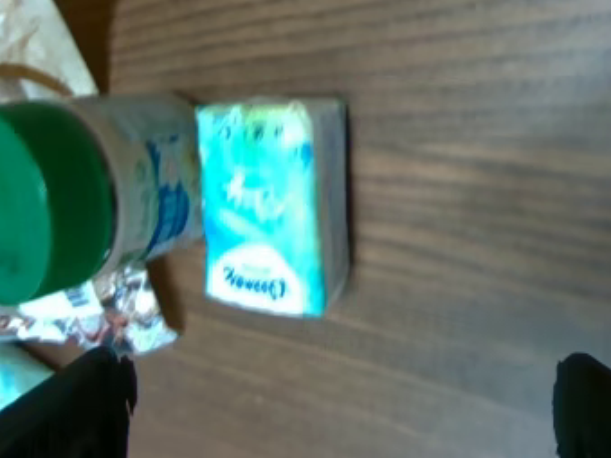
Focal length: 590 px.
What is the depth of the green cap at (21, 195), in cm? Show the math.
Actual span ≈ 5.8 cm
Edge pixels: (1, 107), (43, 293)
Span in pixels = sqrt((43 - 1)^2 + (293 - 107)^2) = 191 px
Distance from the camera = focal length * actual span / span in pixels = 590 * 5.8 / 191 = 17.9 cm
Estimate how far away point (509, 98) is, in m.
0.185
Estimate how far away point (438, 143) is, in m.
0.199
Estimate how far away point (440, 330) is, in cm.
20.9
